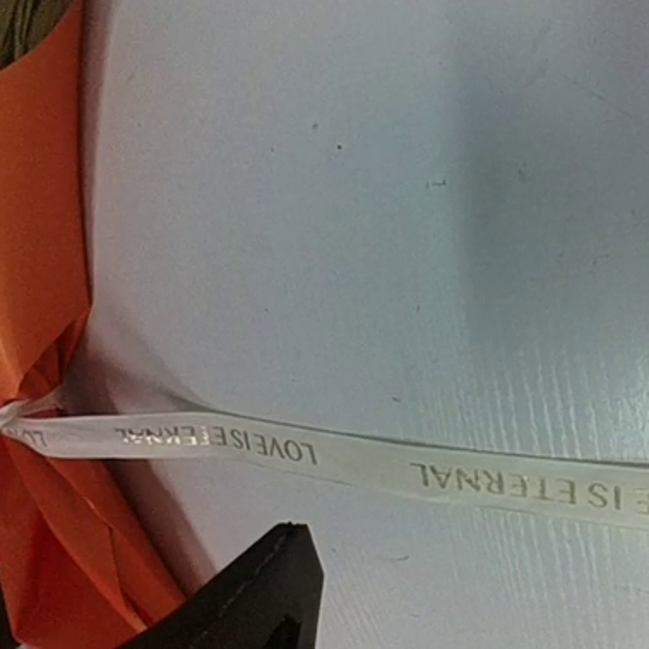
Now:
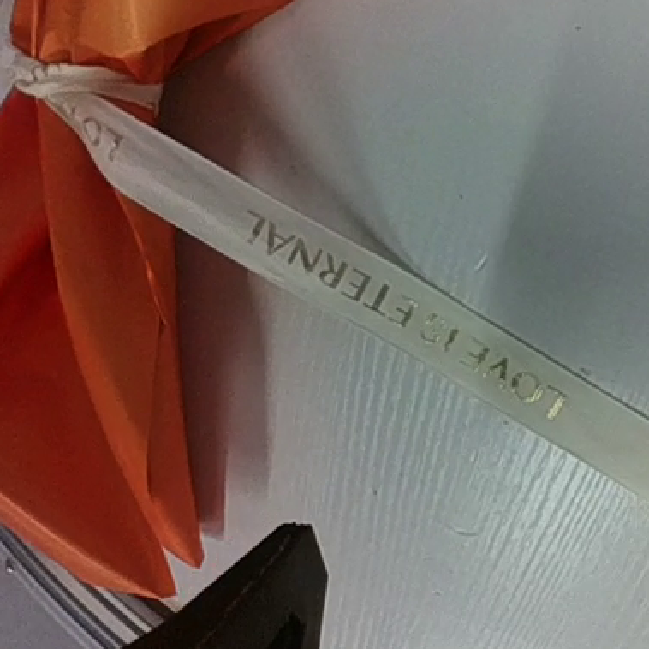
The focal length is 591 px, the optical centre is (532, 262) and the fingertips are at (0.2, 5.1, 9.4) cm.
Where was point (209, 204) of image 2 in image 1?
[97, 438]
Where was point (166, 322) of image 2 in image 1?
[113, 522]
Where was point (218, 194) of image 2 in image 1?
[97, 431]
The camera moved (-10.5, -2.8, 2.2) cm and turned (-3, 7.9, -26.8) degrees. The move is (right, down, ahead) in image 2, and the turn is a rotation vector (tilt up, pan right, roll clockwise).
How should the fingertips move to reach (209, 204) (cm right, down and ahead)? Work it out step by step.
Match in image 1: (97, 438)
Lens distortion: too large to triangulate
Depth by eye ≈ 16.4 cm
Right of the camera ≈ -10.0 cm
Down from the camera ≈ -1.8 cm
From the fingertips = (right, down, depth) - fingertips = (-10.0, -1.8, 16.4) - (0.2, 5.1, 9.4) = (-10.2, -6.9, 7.0) cm
Would the fingertips close on that exact spot? no
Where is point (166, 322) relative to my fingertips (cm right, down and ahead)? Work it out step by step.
Match in image 1: (113, 522)
Lens distortion: too large to triangulate
Depth by eye ≈ 17.3 cm
Right of the camera ≈ -12.3 cm
Down from the camera ≈ 2.0 cm
From the fingertips = (right, down, depth) - fingertips = (-12.3, 2.0, 17.3) - (0.2, 5.1, 9.4) = (-12.5, -3.1, 7.9) cm
Would the fingertips close on that exact spot? no
